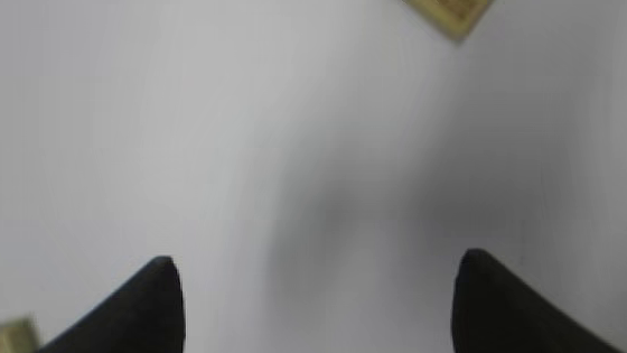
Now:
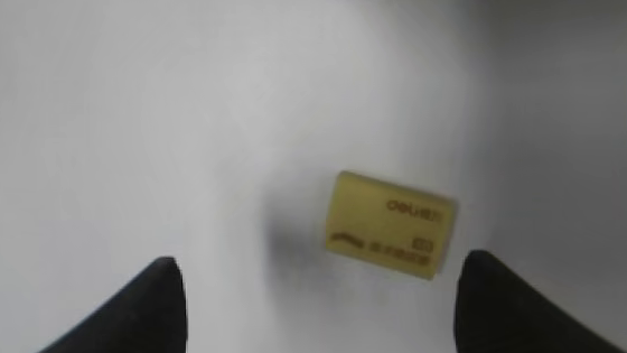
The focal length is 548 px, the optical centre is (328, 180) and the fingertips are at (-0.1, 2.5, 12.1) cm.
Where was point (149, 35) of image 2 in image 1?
out of view
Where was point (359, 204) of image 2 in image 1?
out of view
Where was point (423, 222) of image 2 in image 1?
out of view
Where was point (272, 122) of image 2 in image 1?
out of view
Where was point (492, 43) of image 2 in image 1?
out of view
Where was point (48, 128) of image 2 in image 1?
out of view
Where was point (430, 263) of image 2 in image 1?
[466, 20]
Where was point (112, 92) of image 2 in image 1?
out of view
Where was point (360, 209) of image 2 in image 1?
out of view
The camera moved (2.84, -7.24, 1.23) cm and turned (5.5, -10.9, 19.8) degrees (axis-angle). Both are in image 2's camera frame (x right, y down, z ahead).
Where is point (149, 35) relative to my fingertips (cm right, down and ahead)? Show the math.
Match in image 1: out of view, so can't triangulate
Depth ≈ 15.6 cm
Right of the camera = (x − centre x) × depth / focal length = (149 − 328) × 15.6 / 548 = -5.1 cm
Down from the camera = (y − centre y) × depth / focal length = (35 − 180) × 15.6 / 548 = -4.1 cm
From the fingertips = (right, down, depth) − fingertips = (-5.1, -4.1, 15.6) − (-0.1, 2.5, 12.1) = (-5.0, -6.6, 3.5) cm
Would the fingertips close on that exact spot? no
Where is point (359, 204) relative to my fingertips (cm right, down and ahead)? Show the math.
Match in image 1: out of view, so can't triangulate
Depth ≈ 15.0 cm
Right of the camera = (x − centre x) × depth / focal length = (359 − 328) × 15.0 / 548 = 0.8 cm
Down from the camera = (y − centre y) × depth / focal length = (204 − 180) × 15.0 / 548 = 0.7 cm
From the fingertips = (right, down, depth) − fingertips = (0.8, 0.7, 15.0) − (-0.1, 2.5, 12.1) = (0.9, -1.8, 2.9) cm
Would the fingertips close on that exact spot? no
